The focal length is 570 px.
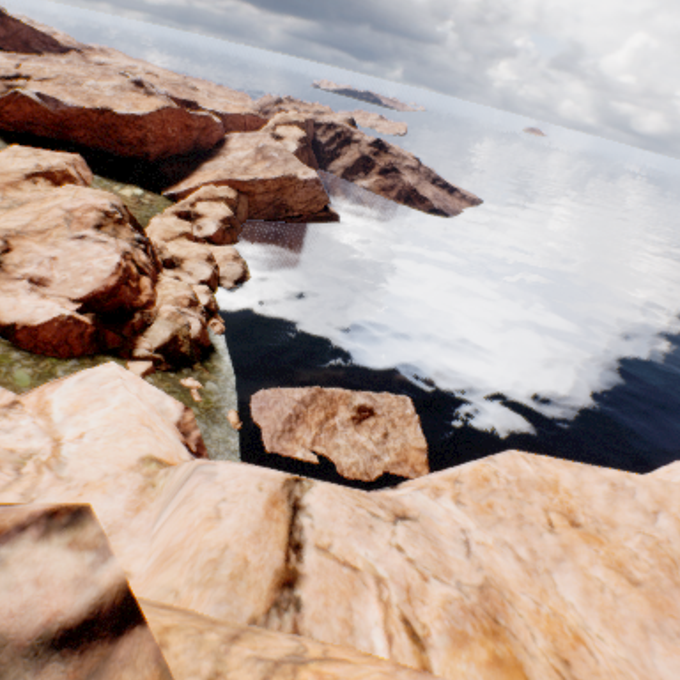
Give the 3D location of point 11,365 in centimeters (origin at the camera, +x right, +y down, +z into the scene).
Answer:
(-2044, 149, 3474)

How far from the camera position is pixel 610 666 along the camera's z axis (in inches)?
366

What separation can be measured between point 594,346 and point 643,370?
5844mm

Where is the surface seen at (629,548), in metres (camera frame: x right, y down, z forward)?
(5.82, 4.10, 12.46)

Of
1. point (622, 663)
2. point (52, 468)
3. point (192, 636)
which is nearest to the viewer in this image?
point (192, 636)

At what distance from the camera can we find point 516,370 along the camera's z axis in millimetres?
61157

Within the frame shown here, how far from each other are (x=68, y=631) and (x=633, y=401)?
219 ft

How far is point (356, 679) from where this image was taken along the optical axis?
6.44 meters

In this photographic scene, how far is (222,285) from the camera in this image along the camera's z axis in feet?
198

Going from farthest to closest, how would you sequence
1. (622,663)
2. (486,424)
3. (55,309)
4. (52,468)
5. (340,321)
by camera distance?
1. (340,321)
2. (486,424)
3. (55,309)
4. (52,468)
5. (622,663)

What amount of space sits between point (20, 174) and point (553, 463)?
2224 inches

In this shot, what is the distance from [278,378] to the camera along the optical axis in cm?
4886

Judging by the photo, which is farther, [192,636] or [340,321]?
[340,321]

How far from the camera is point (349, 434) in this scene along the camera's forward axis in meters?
44.0

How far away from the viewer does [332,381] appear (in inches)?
1988

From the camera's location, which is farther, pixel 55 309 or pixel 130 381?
pixel 55 309

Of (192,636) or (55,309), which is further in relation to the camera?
(55,309)

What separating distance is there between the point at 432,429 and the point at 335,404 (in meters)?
8.95

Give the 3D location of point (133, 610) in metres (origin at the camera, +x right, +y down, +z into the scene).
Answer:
(-1.53, 1.95, 4.41)

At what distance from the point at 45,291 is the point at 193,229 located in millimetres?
28295

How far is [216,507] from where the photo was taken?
928 centimetres

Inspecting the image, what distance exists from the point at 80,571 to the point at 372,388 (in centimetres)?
4712

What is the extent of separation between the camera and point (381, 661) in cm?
717
